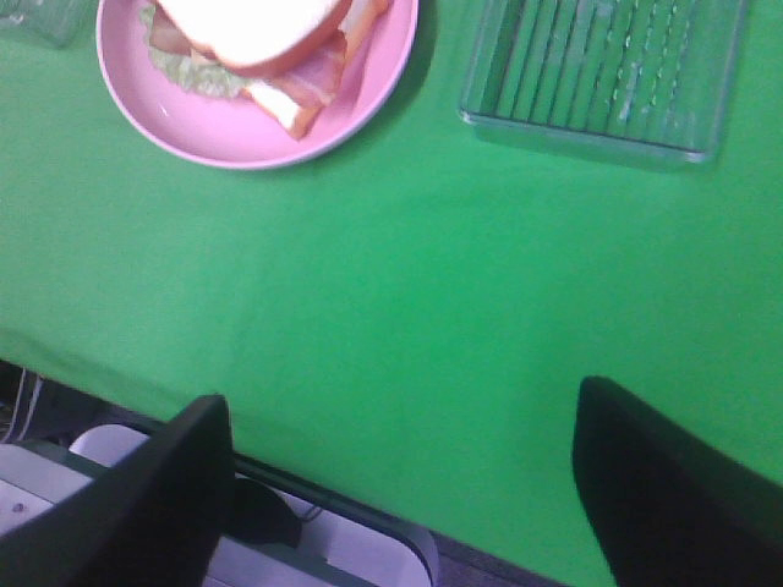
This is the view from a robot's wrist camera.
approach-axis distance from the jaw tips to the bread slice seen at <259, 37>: 27.3 cm
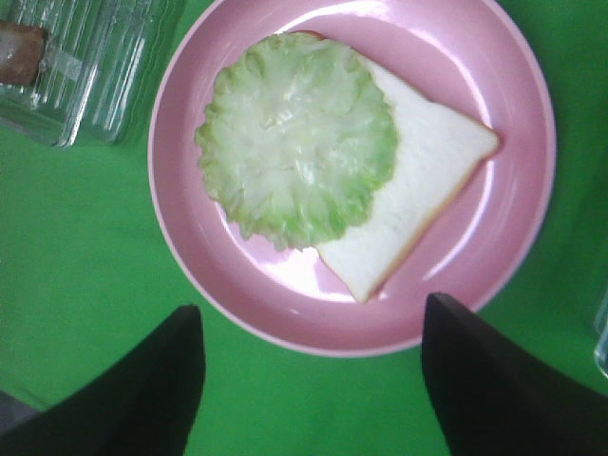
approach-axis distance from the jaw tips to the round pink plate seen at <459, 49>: 15.0 cm
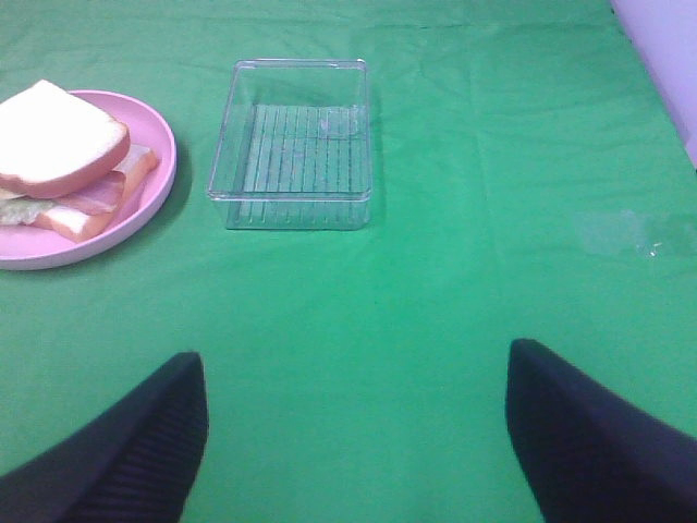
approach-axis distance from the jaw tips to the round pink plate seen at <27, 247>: 31.6 cm
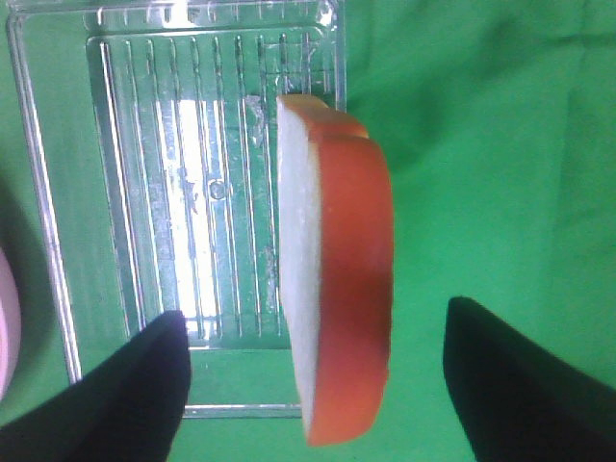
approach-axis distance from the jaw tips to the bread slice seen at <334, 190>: 1.6 cm
